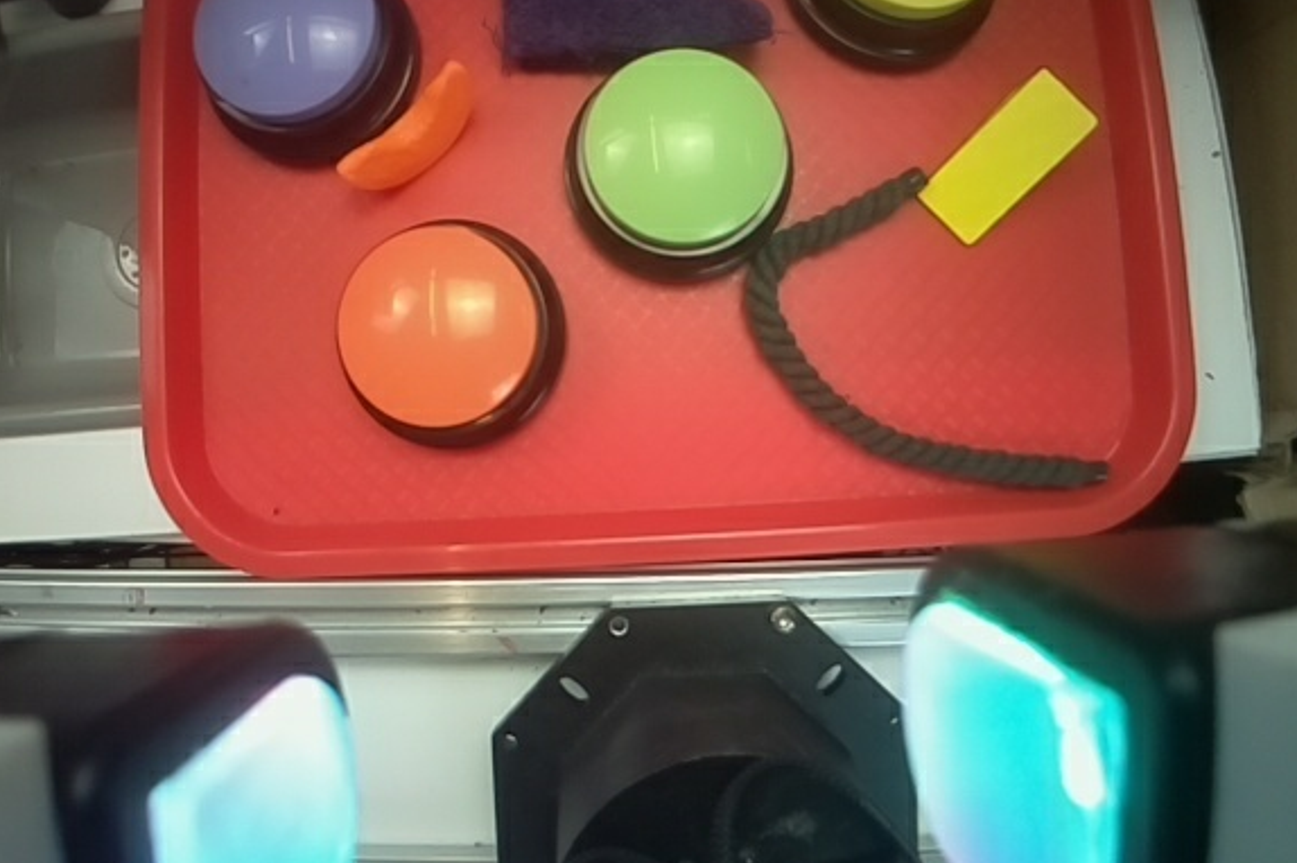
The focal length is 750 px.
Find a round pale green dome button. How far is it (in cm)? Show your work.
Location: (679, 150)
Endpoints: (603, 83), (762, 241)
Span in the image = √((762 − 603)² + (241 − 83)²) = 224 px
Actual span ≈ 8.1 cm
Distance from the camera = focal length × actual span ÷ span in the image = 750 × 8.1 ÷ 224 = 27.1 cm
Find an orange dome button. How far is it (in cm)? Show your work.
Location: (444, 321)
Endpoints: (450, 222), (450, 446)
Span in the image = 446 − 222 = 224 px
Actual span ≈ 8.2 cm
Distance from the camera = focal length × actual span ÷ span in the image = 750 × 8.2 ÷ 224 = 27.5 cm
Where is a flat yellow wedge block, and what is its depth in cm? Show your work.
Location: (1011, 154)
Endpoints: (942, 223), (1073, 92)
Span in the image = √((1073 − 942)² + (223 − 92)²) = 185 px
Actual span ≈ 6.8 cm
Distance from the camera = focal length × actual span ÷ span in the image = 750 × 6.8 ÷ 185 = 27.6 cm
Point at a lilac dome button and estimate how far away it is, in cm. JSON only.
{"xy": [292, 28], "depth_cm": 26.3}
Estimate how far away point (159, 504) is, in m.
0.305
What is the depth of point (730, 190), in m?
0.264
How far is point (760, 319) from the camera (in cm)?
29.2
